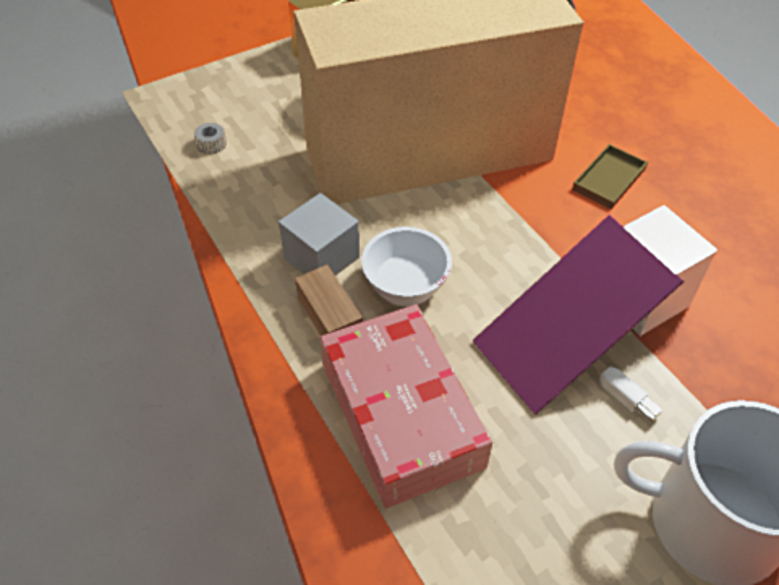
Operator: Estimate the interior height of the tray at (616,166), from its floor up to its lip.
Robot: About 0.008 m
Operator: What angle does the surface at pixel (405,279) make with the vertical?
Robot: About 90°
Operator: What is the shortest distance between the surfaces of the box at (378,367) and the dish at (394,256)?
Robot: About 0.016 m
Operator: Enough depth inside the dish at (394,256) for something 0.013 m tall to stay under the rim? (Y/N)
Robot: Y
